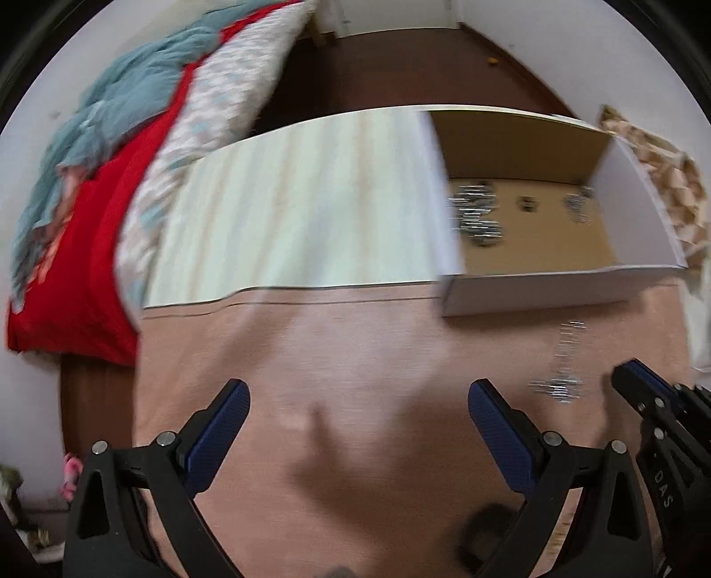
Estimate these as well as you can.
> Along the viewing direction, how far away is the striped pale sheet seen at (302, 200)? No need to be exact. Reply in plain English.
Close to 22 centimeters.
> Tell me the distance between the spot at (371, 386) and the spot at (241, 416). No need to be exact. Reply in plain English.
approx 9 centimeters
> Any idea how far the striped pale sheet seen at (302, 200) is from the spot at (321, 94)? No need to be exact. Reply in plain English.
About 120 centimeters apart.
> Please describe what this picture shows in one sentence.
The picture shows dark gripper fingers above a covered table holding an open box with small metallic items in it and more beside it, with a pile of bedding or fabric to the left in a room with white walls.
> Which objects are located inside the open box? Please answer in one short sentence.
Several small, shiny metallic items are inside the open box.
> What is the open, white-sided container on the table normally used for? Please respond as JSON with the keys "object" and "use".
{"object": "box", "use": "storing or carrying items"}
